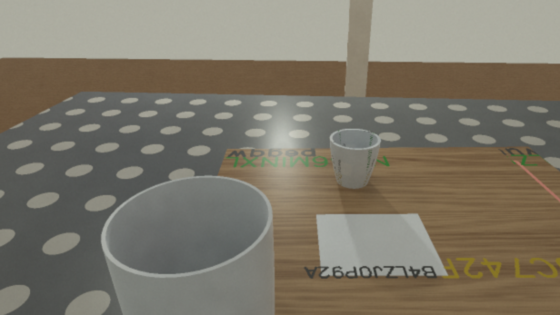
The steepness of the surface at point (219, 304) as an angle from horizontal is 90 deg.
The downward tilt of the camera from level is 27 deg.
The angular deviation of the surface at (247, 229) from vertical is 1 deg.
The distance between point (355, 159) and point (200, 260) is 0.18 m.
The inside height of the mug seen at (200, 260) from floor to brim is 0.09 m.
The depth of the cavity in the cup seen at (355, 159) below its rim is 0.04 m.
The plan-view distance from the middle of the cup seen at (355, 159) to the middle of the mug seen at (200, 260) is 0.22 m.
